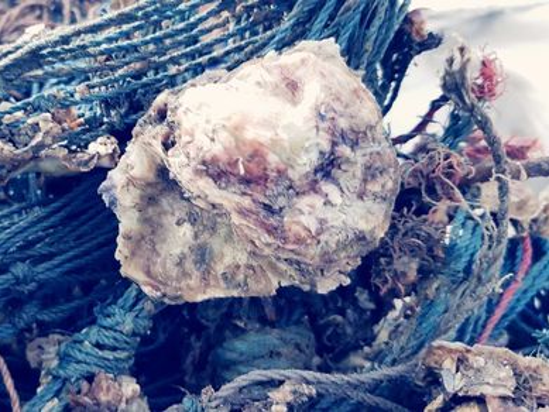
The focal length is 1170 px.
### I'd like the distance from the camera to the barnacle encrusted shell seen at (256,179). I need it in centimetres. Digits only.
34.4

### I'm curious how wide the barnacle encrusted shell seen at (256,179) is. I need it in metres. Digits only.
0.074

